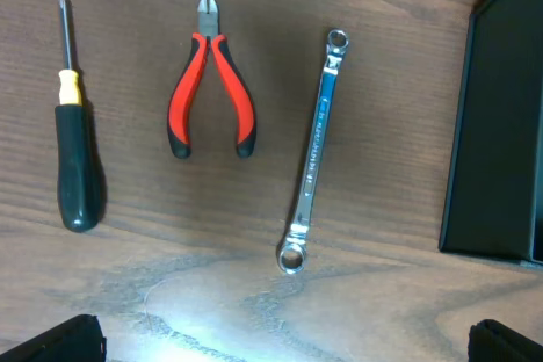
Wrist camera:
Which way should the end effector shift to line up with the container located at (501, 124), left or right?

The container located at (501, 124) is positioned to the gripper's right.

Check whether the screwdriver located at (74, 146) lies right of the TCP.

No

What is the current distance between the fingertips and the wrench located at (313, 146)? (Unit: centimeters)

Right now, the wrench located at (313, 146) is 17.1 cm from the gripper tips.

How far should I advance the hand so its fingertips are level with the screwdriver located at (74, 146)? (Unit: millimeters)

Counting only the direction the gripper points, the screwdriver located at (74, 146) is ahead of the jaw tips by 142 mm.

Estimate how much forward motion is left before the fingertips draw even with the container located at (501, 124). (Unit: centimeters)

The approach-axis offset between the TCP and the container located at (501, 124) is 15.4 cm.

